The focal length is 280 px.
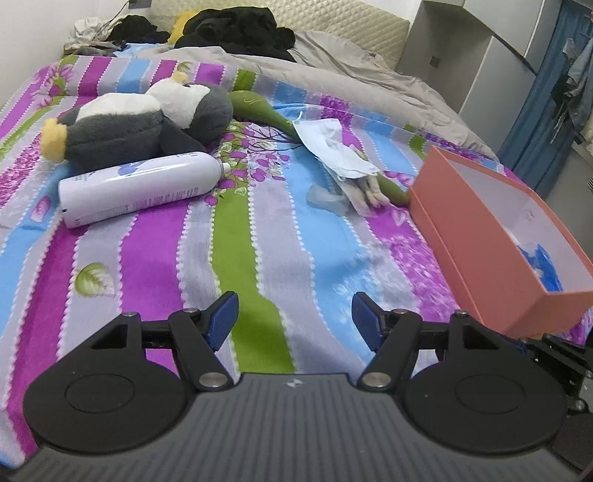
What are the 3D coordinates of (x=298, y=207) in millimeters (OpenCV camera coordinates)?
(4, -34, 376)

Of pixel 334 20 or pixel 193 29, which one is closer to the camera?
pixel 193 29

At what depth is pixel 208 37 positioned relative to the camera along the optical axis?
778 mm

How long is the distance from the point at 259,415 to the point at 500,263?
30.5 cm

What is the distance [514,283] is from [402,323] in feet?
0.757

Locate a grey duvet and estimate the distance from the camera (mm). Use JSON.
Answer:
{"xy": [352, 70], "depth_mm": 940}

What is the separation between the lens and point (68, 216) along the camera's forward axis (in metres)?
0.228

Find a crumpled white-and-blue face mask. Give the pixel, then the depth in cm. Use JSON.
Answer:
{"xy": [329, 147], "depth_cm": 48.1}

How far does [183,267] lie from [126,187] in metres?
0.126

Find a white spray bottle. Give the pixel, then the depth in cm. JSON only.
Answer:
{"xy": [141, 187], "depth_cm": 28.2}

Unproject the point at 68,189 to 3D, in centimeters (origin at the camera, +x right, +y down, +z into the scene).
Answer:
(-24.9, -4.7, 22.5)

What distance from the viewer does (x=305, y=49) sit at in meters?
0.938

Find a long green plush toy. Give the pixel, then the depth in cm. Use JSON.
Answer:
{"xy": [259, 108], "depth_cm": 53.5}

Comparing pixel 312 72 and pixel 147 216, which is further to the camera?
pixel 312 72

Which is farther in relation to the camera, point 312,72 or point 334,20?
point 334,20

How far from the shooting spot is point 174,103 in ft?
1.135

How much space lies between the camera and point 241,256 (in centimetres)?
28.2

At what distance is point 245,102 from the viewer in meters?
0.533

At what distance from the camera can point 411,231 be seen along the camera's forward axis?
0.401m

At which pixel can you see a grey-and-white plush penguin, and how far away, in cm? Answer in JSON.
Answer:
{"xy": [148, 118], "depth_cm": 31.6}

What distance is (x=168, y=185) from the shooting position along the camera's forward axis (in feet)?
1.000

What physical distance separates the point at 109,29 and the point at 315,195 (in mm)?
1756

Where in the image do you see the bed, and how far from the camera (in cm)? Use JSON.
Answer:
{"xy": [259, 237], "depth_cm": 32.0}
